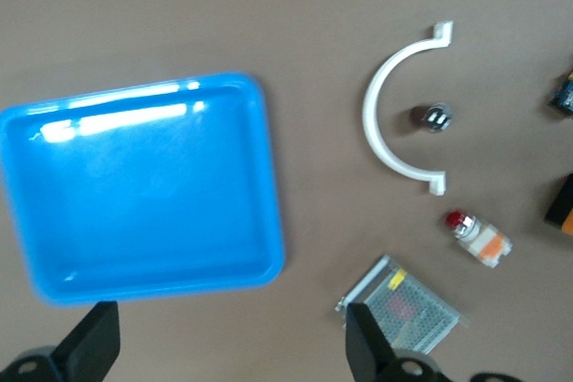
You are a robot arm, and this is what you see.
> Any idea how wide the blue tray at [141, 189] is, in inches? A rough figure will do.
13 inches
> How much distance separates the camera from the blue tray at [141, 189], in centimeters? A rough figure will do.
50 centimeters
